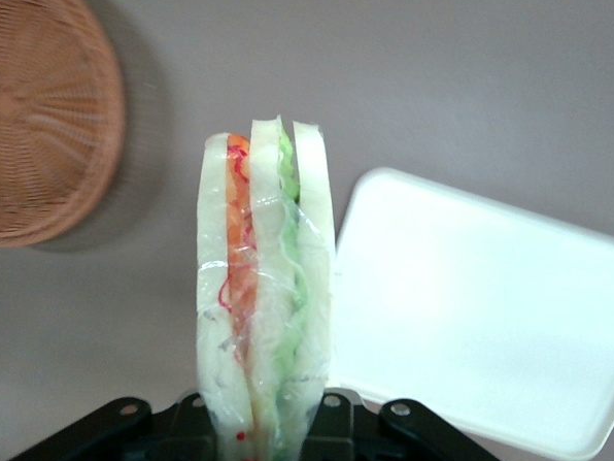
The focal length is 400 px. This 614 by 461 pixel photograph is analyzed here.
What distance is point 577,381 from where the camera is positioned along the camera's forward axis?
46.0 centimetres

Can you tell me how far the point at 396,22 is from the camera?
0.412 meters

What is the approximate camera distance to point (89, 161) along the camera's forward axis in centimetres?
44.5

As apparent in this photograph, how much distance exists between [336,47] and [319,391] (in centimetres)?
39.1

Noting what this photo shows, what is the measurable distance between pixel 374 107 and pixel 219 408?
1.252 ft

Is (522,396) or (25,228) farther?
(522,396)

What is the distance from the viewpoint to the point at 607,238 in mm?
433

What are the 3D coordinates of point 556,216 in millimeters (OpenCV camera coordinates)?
(273, -16, 433)

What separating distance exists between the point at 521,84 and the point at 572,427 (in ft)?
1.323

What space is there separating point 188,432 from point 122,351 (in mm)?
458

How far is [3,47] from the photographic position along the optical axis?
43.5cm

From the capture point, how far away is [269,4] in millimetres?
418

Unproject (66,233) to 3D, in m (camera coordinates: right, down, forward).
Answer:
(-0.286, 0.004, 0.474)

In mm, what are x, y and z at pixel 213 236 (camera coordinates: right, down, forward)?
(-27, 2, 117)

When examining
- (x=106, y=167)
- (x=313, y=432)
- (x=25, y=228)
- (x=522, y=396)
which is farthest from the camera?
(x=522, y=396)

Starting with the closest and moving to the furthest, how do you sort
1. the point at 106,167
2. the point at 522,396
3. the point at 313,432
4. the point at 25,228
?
the point at 313,432 → the point at 106,167 → the point at 25,228 → the point at 522,396

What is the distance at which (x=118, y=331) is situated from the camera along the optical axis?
19.41 inches

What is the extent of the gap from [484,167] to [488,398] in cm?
27.5

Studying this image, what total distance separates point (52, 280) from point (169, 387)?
0.642ft

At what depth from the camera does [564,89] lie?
412mm

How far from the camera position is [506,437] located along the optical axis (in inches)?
18.79

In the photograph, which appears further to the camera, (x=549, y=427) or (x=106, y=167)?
(x=549, y=427)

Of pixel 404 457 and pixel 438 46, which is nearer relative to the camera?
pixel 404 457
